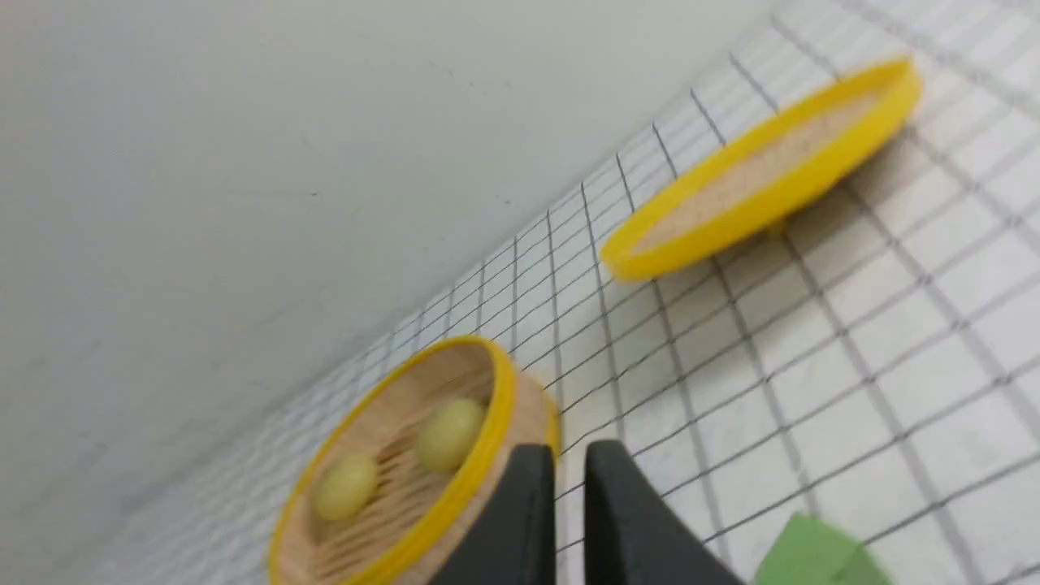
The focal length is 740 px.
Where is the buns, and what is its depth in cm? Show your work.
Pixel: (347, 484)
Endpoints: (318, 515), (373, 459)
Apparent span = √((373 − 318)² + (515 − 459)²) = 78 px
Real span ≈ 5.7 cm
Distance from the camera = focal length × real span ÷ apparent span = 740 × 5.7 ÷ 78 = 54.1 cm
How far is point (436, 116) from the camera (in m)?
0.76
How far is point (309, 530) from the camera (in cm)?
54.4
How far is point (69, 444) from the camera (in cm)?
97.0
